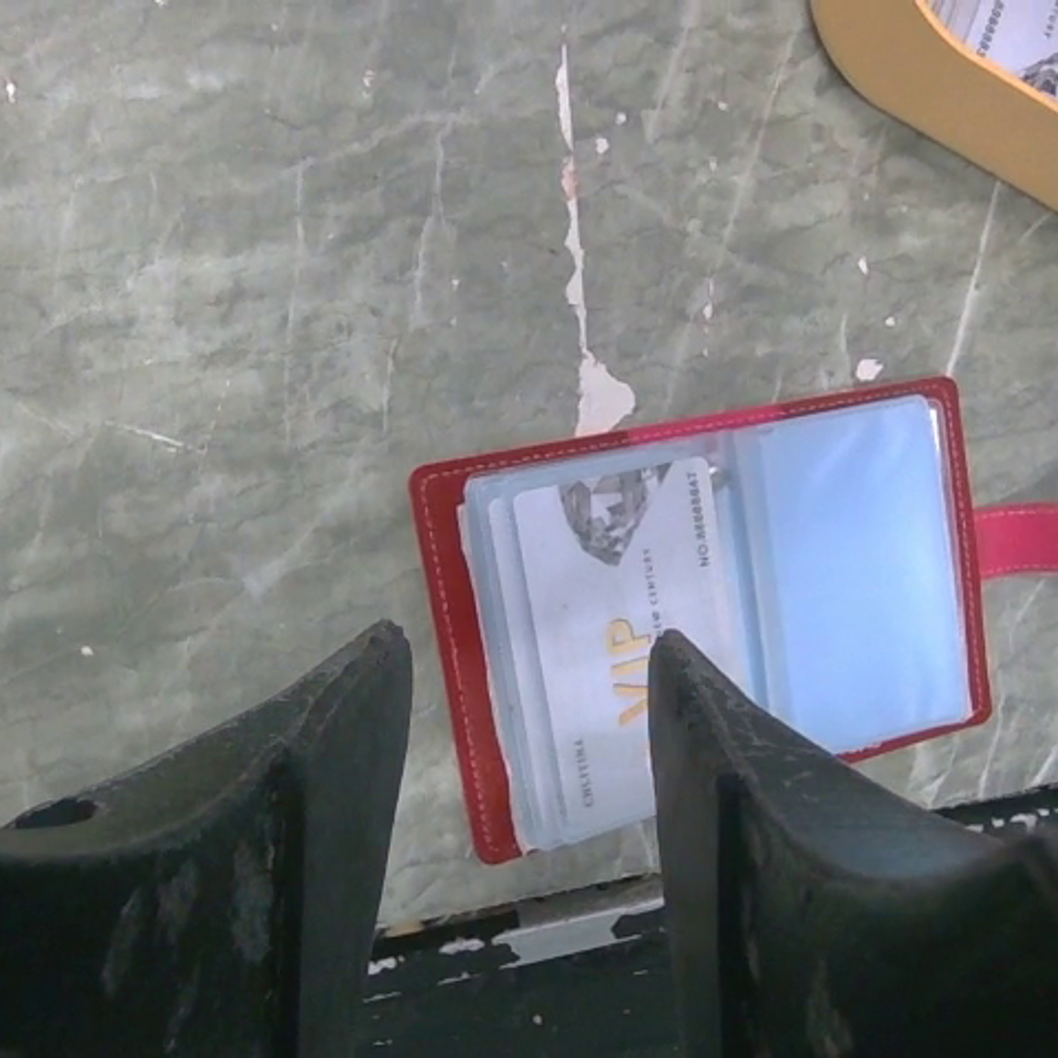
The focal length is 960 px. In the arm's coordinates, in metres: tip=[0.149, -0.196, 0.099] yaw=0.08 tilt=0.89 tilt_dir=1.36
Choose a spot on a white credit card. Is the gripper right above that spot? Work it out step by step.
White credit card: pixel (618, 530)
Going straight down, the gripper lands at: (422, 588)
Offset right in the image ≈ 0.046 m
Offset up in the image ≈ 0.014 m
Image right, in the arm's axes = (cos(yaw), sin(yaw)) = (cos(0.08), sin(0.08)) = (0.997, 0.080)
Image up, in the arm's axes = (-sin(yaw), cos(yaw)) = (-0.080, 0.997)
Move = offset right × image right + offset up × image up = 0.046 × (0.997, 0.080) + 0.014 × (-0.080, 0.997) = (0.045, 0.018) m
Goal = tip + move = (0.149, -0.196) + (0.045, 0.018) = (0.194, -0.178) m
Distance to move = √(0.045² + 0.018²) = 0.048 m
Lined up (within 0.02 m)? 0.048 ≥ 0.02, so no
